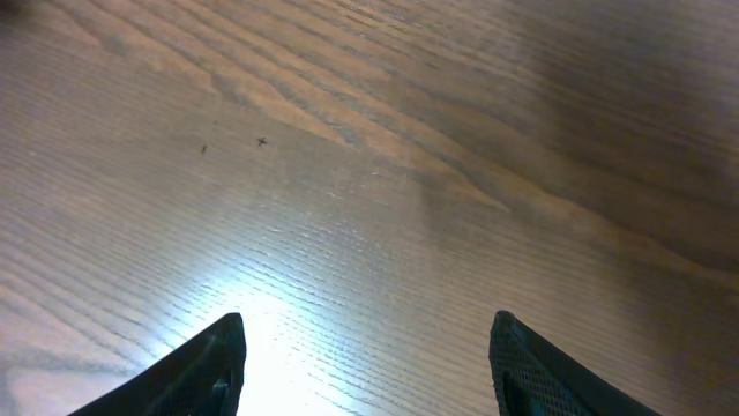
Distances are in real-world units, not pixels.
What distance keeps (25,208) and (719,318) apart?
44.4 centimetres

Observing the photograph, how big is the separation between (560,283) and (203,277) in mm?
224

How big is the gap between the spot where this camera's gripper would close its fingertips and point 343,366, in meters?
0.151

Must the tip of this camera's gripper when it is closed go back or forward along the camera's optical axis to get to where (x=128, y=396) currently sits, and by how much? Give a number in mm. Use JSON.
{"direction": "back", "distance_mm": 38}

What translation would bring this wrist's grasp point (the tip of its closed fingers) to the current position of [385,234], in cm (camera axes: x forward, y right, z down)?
(14.1, 1.2, -1.7)

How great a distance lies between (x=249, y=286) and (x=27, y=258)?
5.85 inches

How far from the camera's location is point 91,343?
0.777 ft

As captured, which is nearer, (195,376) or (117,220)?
(195,376)

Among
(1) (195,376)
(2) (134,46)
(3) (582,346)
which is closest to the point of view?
(1) (195,376)

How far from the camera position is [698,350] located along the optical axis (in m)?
0.225

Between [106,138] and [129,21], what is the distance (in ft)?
0.265

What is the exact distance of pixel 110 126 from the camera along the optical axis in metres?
0.246

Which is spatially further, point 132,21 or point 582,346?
point 132,21

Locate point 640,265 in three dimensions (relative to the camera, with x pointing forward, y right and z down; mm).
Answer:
(230, 170, 36)

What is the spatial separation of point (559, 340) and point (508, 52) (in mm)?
184

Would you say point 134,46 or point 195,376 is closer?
point 195,376

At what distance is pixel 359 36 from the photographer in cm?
24.5

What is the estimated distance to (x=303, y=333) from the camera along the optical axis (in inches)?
9.19

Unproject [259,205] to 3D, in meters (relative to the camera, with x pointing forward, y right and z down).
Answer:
(0.240, -0.068, -0.001)

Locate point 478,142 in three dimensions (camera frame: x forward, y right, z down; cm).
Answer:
(23.8, 7.2, -4.0)

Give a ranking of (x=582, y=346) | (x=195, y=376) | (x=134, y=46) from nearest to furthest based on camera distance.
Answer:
(x=195, y=376) → (x=582, y=346) → (x=134, y=46)

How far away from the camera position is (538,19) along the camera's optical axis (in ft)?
0.793

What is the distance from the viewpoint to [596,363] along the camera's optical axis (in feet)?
0.744

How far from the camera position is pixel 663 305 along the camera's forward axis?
228 mm

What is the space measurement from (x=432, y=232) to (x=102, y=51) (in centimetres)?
25.1

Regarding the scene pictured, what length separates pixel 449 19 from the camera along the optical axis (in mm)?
244

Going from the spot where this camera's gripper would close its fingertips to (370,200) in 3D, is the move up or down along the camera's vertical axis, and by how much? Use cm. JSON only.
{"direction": "up", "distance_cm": 3.8}
